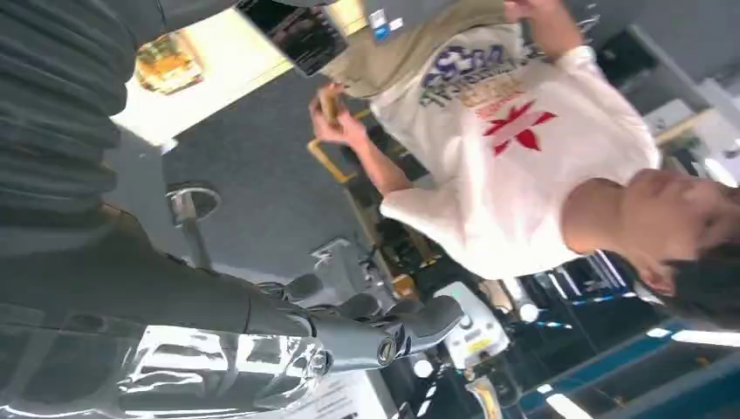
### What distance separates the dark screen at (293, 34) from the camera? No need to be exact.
Around 0.5 metres.

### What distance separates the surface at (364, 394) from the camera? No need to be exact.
Around 4.5 metres.

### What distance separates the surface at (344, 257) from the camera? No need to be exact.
Around 3.6 metres.

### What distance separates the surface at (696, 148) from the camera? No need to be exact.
Around 2.3 metres.

